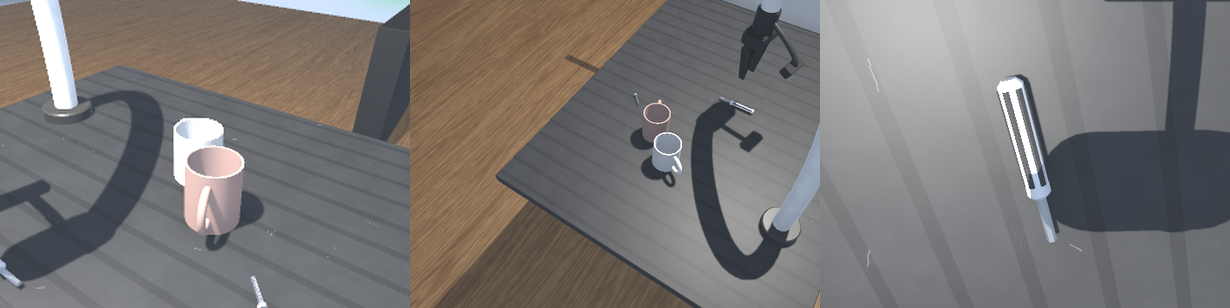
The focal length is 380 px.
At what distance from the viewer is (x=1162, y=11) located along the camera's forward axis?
19.0cm

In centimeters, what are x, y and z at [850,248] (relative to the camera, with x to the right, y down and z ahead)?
(-11.3, 6.2, 25.2)

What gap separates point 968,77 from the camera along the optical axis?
0.206 meters

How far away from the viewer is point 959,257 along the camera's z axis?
0.831 ft

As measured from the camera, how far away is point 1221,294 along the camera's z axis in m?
0.263

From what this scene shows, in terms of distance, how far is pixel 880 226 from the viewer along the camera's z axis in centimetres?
24.5

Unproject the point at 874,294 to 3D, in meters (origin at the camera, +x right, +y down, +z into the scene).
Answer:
(-0.105, 0.098, 0.267)

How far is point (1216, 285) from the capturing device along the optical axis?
0.260 metres

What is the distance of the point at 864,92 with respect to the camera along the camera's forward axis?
21.1 cm

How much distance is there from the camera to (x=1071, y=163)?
22.5 cm

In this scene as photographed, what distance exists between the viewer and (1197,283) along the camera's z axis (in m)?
0.259

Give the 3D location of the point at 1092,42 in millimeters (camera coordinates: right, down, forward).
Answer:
(35, -58, 197)
